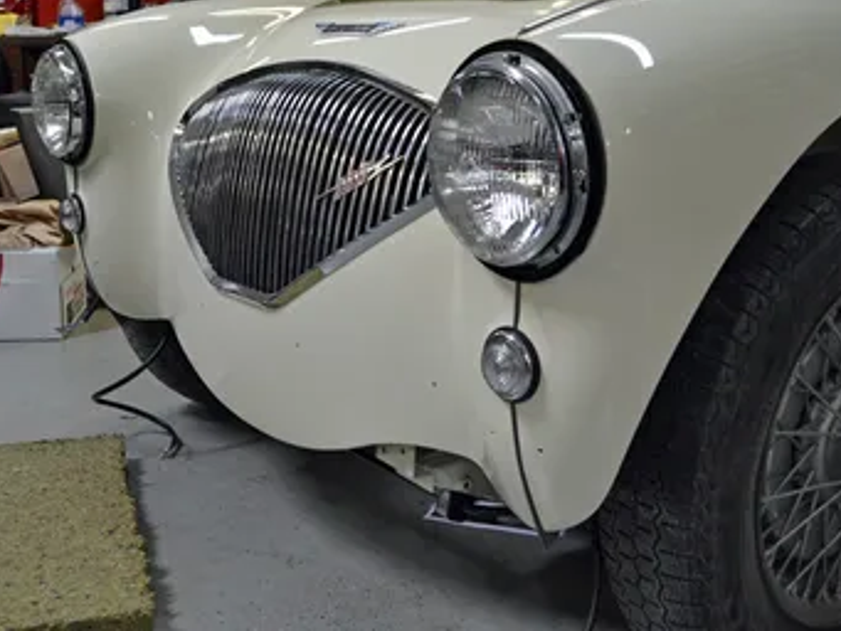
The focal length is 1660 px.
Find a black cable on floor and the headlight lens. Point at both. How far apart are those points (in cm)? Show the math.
Black cable on floor: at (136, 410), depth: about 240.5 cm
Headlight lens: at (509, 161), depth: about 158.1 cm
Offset in the image plane: about 59.4 cm
Depth offset = 240.5 - 158.1 = 82.4 cm
Distance = sqrt(offset in the image plane^2 + depth offset^2) = sqrt(59.4^2 + 82.4^2) = 101.6 cm
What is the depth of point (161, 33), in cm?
216.0
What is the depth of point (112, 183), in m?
2.096
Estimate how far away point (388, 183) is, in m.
1.775
